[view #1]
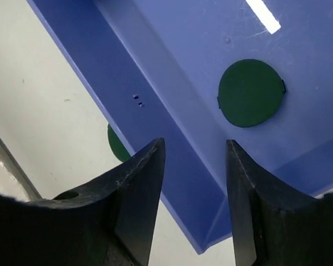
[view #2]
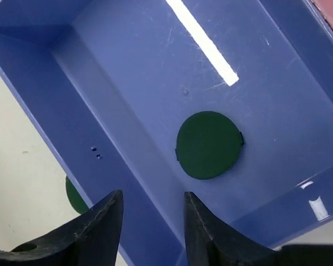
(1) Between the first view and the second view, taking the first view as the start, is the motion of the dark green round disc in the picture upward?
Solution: No.
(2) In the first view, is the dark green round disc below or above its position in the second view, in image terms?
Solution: Above.
